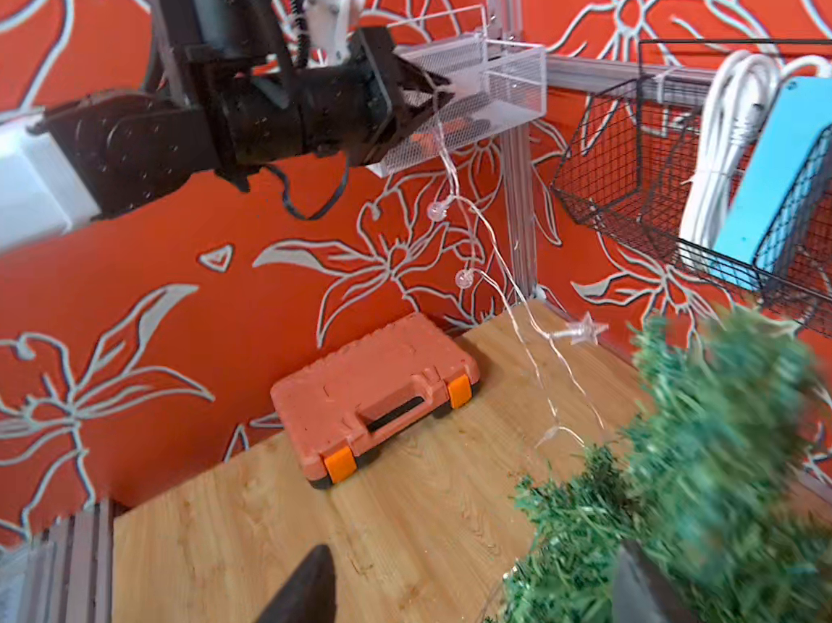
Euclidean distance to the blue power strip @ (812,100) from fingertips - 42.7 cm.
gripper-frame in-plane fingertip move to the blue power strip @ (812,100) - 25.7 cm right, 4.3 cm up.
